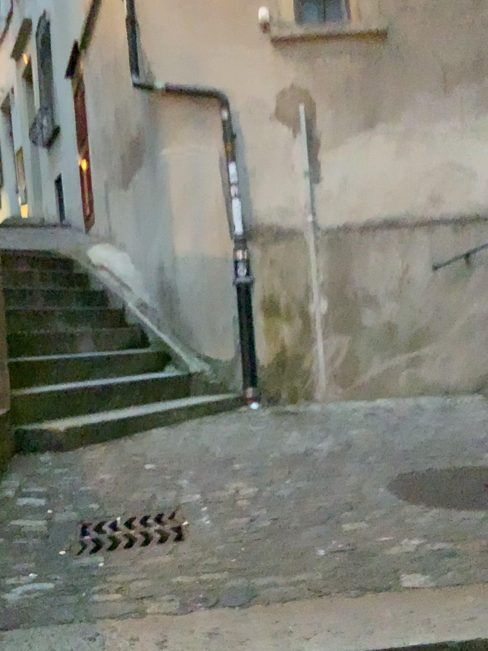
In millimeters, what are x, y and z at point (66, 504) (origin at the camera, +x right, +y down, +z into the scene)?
(-704, 712, 2968)

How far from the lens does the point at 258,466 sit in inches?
130

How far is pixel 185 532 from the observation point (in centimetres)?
245

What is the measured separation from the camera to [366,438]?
370 centimetres

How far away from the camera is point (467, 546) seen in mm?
2031

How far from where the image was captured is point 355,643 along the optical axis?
1.54 meters

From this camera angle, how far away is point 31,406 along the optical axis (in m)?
4.27

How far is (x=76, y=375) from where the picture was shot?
4.77m

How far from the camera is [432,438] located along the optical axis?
11.7ft

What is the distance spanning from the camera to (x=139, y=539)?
241 centimetres

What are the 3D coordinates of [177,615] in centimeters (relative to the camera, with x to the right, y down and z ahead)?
(-15, 68, 172)

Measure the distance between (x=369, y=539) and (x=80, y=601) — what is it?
84 centimetres

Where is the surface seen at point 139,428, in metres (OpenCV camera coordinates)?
(-0.62, 0.61, 4.40)
